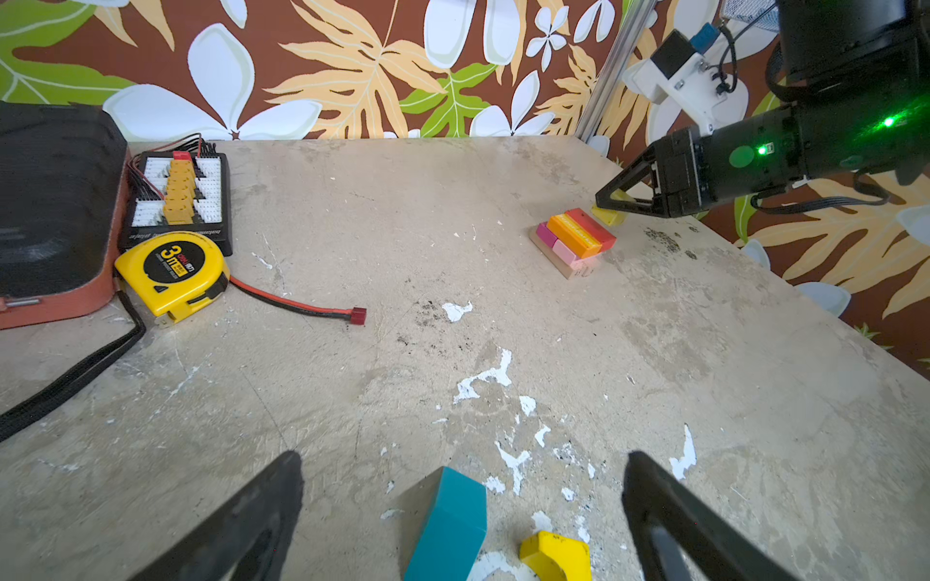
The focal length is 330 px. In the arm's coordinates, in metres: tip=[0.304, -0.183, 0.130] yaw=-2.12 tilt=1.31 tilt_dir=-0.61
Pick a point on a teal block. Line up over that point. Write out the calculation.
Teal block: at (448, 523)
Where the gripper would land: (410, 563)
Error right in the picture ≈ 0.015 m
Error up in the picture ≈ 0.013 m
Picture right, in the arm's axes = (cos(yaw), sin(yaw)) = (cos(-2.12), sin(-2.12)) = (-0.522, -0.853)
Picture up, in the arm's axes = (-sin(yaw), cos(yaw)) = (0.853, -0.522)
Move = error right × picture right + error up × picture up = 0.015 × (-0.522, -0.853) + 0.013 × (0.853, -0.522) = (0.003, -0.020) m
New position = tip + move = (0.304, -0.183) + (0.003, -0.020) = (0.307, -0.203) m
Distance to move = √(0.003² + (-0.020)²) = 0.02022 m
Lined up before moving (within 0.02 m)? 0.02022 ≥ 0.02, so no
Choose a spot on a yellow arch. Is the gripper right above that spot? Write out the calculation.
Yellow arch: at (556, 556)
Where the gripper would land: (410, 563)
Error right in the picture ≈ 0.072 m
Error up in the picture ≈ 0.002 m
Picture right, in the arm's axes = (cos(yaw), sin(yaw)) = (cos(-2.12), sin(-2.12)) = (-0.522, -0.853)
Picture up, in the arm's axes = (-sin(yaw), cos(yaw)) = (0.853, -0.522)
Move = error right × picture right + error up × picture up = 0.072 × (-0.522, -0.853) + 0.002 × (0.853, -0.522) = (-0.036, -0.062) m
New position = tip + move = (0.304, -0.183) + (-0.036, -0.062) = (0.268, -0.245) m
Distance to move = √((-0.036)² + (-0.062)²) = 0.072 m
Lined up (within 0.02 m)? 0.072 ≥ 0.02, so no
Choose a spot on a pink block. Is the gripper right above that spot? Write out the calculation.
Pink block: at (563, 252)
Where the gripper would land: (410, 563)
Error right in the picture ≈ 0.142 m
Error up in the picture ≈ 0.263 m
Picture right, in the arm's axes = (cos(yaw), sin(yaw)) = (cos(-2.12), sin(-2.12)) = (-0.522, -0.853)
Picture up, in the arm's axes = (-sin(yaw), cos(yaw)) = (0.853, -0.522)
Move = error right × picture right + error up × picture up = 0.142 × (-0.522, -0.853) + 0.263 × (0.853, -0.522) = (0.150, -0.258) m
New position = tip + move = (0.304, -0.183) + (0.150, -0.258) = (0.454, -0.441) m
Distance to move = √(0.150² + (-0.258)²) = 0.298 m
Lined up (within 0.02 m)? 0.298 ≥ 0.02, so no
